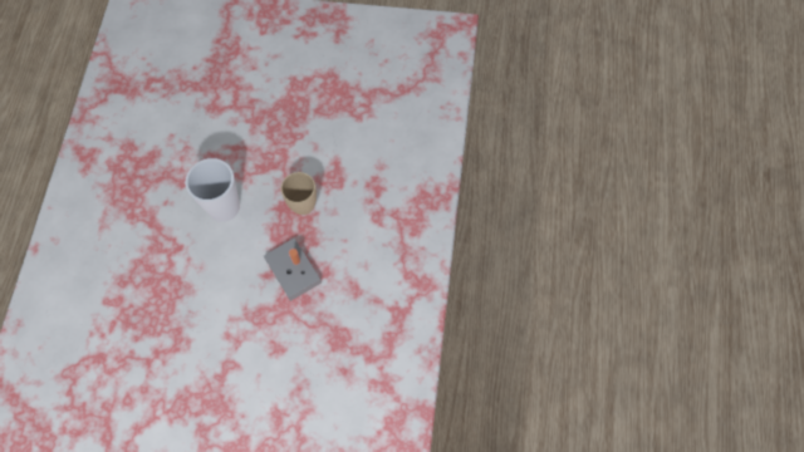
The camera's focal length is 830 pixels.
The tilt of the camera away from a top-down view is 23 degrees.
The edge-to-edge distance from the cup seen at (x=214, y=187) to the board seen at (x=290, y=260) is 83 mm.
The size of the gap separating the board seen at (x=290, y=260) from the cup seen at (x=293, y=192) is 40 mm.
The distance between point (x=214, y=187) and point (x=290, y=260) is 164 mm.
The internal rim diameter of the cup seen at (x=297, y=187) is 46 mm.
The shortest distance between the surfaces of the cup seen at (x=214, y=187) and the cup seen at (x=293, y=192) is 64 mm.
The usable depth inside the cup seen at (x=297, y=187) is 51 mm.
